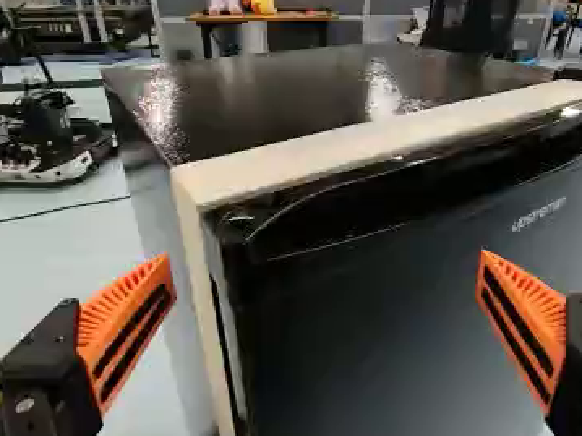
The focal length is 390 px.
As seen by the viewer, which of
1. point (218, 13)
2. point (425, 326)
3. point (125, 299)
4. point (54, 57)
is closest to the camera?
point (125, 299)

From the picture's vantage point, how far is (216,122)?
0.882ft

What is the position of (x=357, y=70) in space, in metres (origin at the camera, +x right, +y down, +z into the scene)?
(0.072, -0.160, 0.402)

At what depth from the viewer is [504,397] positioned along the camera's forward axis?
0.41 m

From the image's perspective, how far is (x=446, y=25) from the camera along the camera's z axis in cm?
173.1

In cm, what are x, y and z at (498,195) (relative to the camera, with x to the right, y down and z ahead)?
(12.9, -1.4, 23.1)

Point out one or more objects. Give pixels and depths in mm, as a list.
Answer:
- fridge (274, 104): 303 mm
- door (396, 371): 261 mm

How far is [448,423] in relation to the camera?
1.153ft

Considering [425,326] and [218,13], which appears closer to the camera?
[425,326]

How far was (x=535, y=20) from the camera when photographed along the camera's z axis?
3108 millimetres

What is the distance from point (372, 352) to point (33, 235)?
170.9 cm

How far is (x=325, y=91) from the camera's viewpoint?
33.3 cm

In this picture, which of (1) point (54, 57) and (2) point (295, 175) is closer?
(2) point (295, 175)

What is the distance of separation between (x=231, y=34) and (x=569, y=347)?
3.37 m

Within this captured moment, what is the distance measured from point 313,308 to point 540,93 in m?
0.28

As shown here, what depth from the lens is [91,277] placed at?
136.0cm

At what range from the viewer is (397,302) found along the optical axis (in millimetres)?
227

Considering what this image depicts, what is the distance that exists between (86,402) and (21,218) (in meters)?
1.90
